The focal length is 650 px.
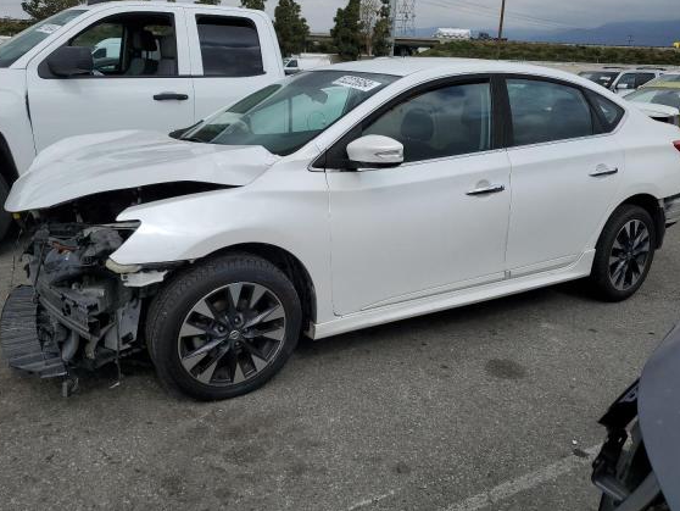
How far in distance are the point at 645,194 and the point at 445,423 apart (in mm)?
2558

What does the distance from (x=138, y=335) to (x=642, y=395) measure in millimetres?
2346

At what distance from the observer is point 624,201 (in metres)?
4.60

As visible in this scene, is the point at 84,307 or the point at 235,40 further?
the point at 235,40

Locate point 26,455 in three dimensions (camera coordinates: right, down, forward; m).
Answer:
(-1.34, 0.85, 2.78)

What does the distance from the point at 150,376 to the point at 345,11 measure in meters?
59.0

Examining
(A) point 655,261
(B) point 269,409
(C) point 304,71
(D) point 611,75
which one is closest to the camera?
(B) point 269,409

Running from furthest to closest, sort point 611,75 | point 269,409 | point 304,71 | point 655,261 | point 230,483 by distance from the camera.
point 611,75 → point 655,261 → point 304,71 → point 269,409 → point 230,483

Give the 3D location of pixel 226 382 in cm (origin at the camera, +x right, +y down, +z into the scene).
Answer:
(-57, 63, 324)

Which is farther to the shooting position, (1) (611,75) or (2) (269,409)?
(1) (611,75)

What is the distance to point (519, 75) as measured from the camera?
13.5ft

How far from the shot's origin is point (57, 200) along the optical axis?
309 cm

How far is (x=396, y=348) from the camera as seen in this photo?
395 centimetres

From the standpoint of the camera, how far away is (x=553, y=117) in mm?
4240

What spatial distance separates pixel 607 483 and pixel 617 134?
11.1ft

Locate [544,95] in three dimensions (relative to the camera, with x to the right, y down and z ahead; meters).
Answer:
(1.33, -1.04, 4.22)

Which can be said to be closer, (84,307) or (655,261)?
(84,307)

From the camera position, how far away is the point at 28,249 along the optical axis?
11.4 feet

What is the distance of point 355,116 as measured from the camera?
3.45 metres

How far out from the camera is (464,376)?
3645mm

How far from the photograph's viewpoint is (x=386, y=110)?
140 inches

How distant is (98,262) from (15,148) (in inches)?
108

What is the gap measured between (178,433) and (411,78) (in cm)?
226
